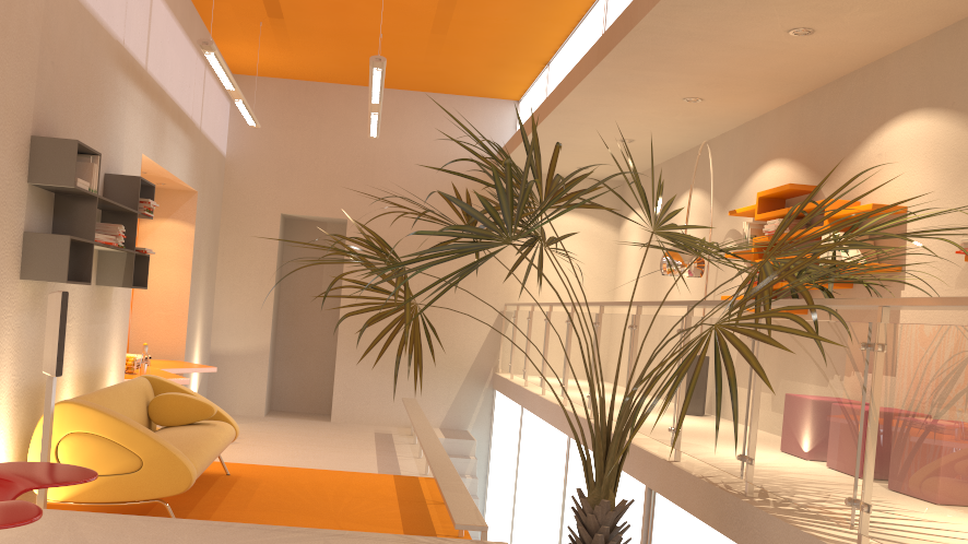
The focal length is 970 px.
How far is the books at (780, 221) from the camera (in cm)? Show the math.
Endpoints: (766, 223), (797, 220)
True size ≈ 23.0 cm
Size in the image = √((797 − 766)² + (223 − 220)²) = 31 px
Distance from the camera = focal length × true size ÷ size in the image = 970 × 23.0 ÷ 31 = 719.7 cm
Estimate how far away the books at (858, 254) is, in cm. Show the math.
Endpoints: (836, 253), (876, 257)
True size ≈ 25.4 cm
Size in the image = √((876 − 836)² + (257 − 253)²) = 40 px
Distance from the camera = focal length × true size ÷ size in the image = 970 × 25.4 ÷ 40 = 616.0 cm
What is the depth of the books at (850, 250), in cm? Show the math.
Endpoints: (833, 251), (864, 251)
True size ≈ 19.6 cm
Size in the image = 864 − 833 = 31 px
Distance from the camera = focal length × true size ÷ size in the image = 970 × 19.6 ÷ 31 = 613.3 cm
